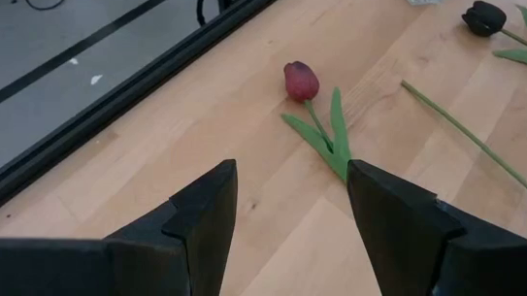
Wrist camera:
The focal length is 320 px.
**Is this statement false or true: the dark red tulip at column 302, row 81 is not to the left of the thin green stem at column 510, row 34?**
false

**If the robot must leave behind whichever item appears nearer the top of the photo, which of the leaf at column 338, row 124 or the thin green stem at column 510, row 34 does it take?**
the leaf

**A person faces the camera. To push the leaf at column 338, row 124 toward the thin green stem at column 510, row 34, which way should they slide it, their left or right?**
left

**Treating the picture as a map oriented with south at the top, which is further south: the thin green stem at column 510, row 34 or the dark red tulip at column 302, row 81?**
the thin green stem

